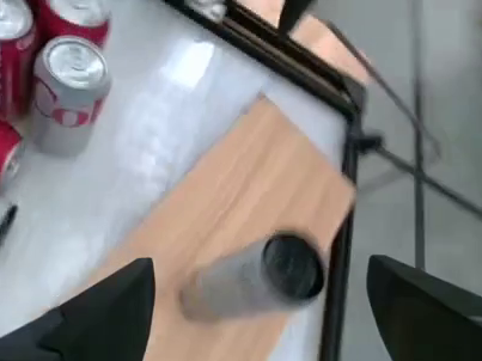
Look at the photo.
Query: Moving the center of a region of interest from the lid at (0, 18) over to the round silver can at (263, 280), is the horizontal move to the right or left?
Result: right
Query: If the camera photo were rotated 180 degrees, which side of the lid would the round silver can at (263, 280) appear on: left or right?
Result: left
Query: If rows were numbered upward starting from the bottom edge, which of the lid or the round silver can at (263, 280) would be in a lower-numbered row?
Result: the round silver can
